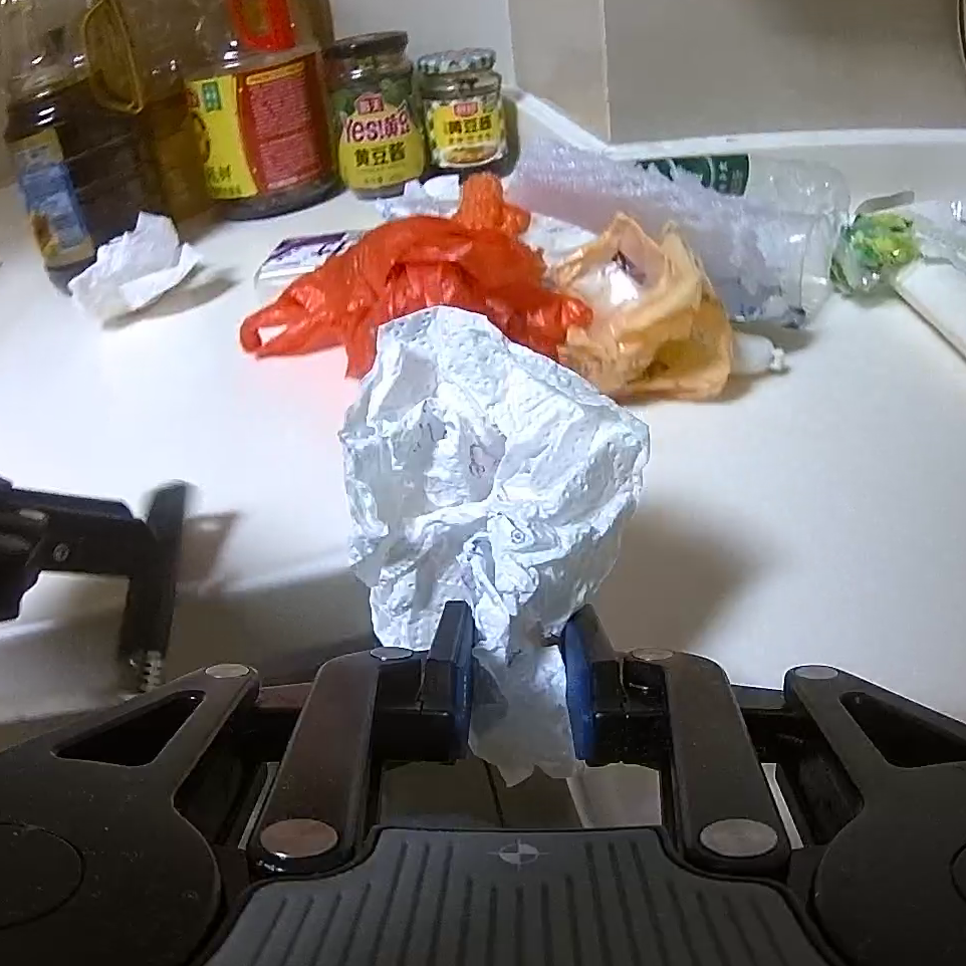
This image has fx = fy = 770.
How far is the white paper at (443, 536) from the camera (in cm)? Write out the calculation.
True size ≈ 4.8 cm
Edges: (351, 515), (605, 574)
Size in pixels = √((605 − 351)² + (574 − 515)²) = 261 px
Depth = focal length × true size ÷ size in pixels = 770 × 4.8 ÷ 261 = 14.2 cm
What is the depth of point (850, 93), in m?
0.420
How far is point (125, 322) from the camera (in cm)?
43.7
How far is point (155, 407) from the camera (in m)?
0.353
